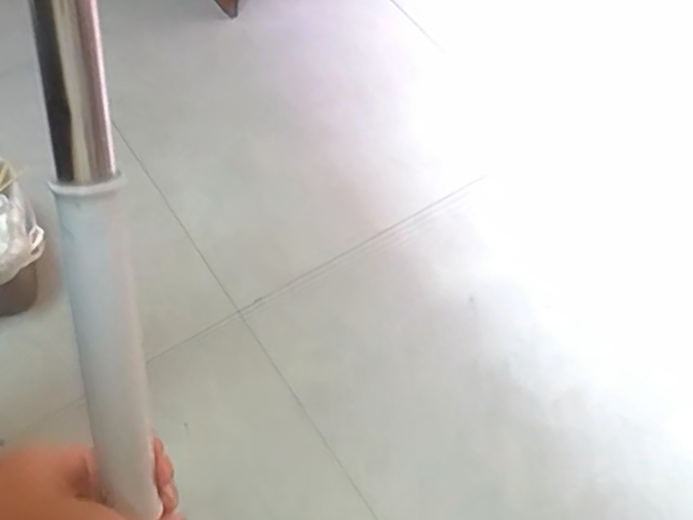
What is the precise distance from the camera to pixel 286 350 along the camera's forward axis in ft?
4.04

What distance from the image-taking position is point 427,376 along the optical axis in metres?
1.25

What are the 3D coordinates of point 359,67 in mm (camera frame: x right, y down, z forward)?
(23, -476, 1653)

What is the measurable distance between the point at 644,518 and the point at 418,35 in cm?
115.3

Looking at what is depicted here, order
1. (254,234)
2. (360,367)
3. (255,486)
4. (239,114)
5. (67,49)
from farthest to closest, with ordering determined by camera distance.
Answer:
(239,114), (254,234), (360,367), (255,486), (67,49)

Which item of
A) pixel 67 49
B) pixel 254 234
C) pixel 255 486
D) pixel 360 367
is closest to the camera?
pixel 67 49

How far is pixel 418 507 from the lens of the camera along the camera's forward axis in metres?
1.13

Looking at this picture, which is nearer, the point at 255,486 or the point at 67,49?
the point at 67,49

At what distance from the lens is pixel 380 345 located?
1.26m

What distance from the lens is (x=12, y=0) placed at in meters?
1.66

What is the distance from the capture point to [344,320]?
127.6 centimetres

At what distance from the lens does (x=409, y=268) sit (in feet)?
4.51

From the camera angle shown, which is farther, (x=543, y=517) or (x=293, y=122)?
(x=293, y=122)

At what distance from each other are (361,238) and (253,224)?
23.1 centimetres

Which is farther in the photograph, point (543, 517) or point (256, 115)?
point (256, 115)

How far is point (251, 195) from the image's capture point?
141.0 centimetres

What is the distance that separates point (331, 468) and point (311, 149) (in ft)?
2.37

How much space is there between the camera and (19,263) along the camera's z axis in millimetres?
995

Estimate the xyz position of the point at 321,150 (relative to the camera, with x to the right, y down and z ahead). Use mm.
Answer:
(-64, -250, 1512)

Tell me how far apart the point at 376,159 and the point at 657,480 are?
823 millimetres

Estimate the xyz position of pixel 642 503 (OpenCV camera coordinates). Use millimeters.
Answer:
(494, 418, 1223)

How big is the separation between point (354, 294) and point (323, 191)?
275 millimetres

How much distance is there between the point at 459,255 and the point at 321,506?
59.8 cm
